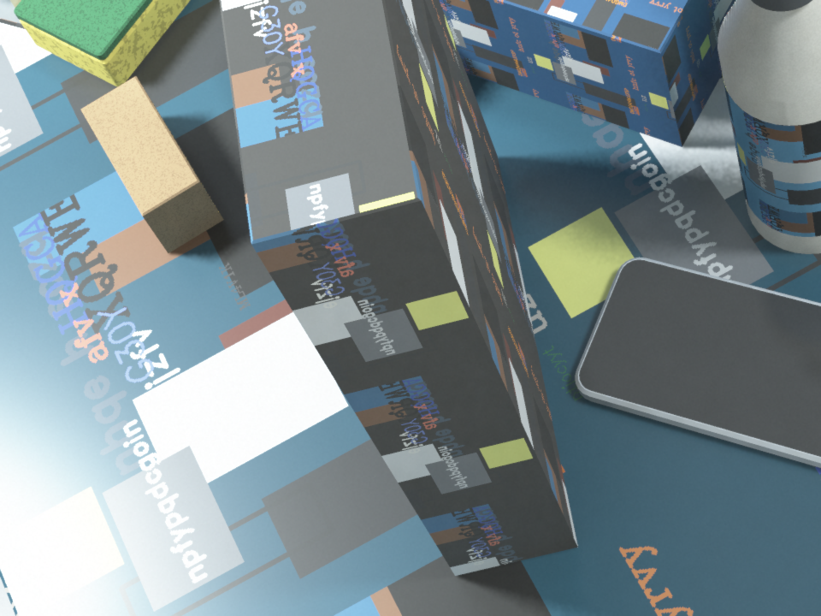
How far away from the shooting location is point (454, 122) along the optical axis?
2.530 feet

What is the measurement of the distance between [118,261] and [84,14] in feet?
0.410

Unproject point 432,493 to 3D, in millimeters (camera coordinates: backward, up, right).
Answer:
(-780, -69, 8)

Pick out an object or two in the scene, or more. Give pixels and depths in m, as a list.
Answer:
- box (401, 258): 0.631 m

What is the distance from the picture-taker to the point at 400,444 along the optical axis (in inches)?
29.16

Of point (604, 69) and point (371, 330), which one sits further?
point (604, 69)

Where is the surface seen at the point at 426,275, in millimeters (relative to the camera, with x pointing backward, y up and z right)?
(-642, 10, 5)

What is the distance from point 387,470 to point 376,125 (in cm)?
29.1

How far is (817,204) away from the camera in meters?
0.847

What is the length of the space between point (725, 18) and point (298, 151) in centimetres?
24.3

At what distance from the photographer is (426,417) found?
725 mm

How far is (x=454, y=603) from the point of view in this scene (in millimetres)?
849

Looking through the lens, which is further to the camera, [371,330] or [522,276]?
[522,276]

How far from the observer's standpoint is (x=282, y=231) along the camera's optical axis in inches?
24.01

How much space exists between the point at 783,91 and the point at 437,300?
0.196m

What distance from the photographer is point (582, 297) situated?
900 mm

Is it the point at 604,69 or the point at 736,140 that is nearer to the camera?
the point at 736,140

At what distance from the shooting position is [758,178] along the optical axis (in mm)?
844
